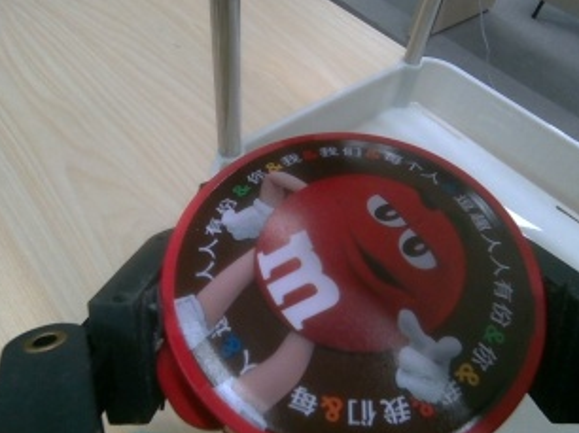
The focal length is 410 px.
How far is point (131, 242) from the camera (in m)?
0.270
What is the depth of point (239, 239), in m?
0.078
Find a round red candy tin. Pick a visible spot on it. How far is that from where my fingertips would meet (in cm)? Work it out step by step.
Where the fingertips would meet: pixel (328, 246), depth ~ 11.2 cm
Round red candy tin: pixel (350, 284), depth ~ 7.4 cm
Ahead = object depth - fingertip depth = 7.4 - 11.2 = -3.8 cm
Right of the fingertips ~ 0.1 cm
Down from the fingertips ~ 0.5 cm
Distance = sqrt(ahead**2 + right**2 + down**2) = sqrt((-3.8)**2 + 0.1**2 + 0.5**2) = 3.8 cm
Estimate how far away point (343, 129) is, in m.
0.286
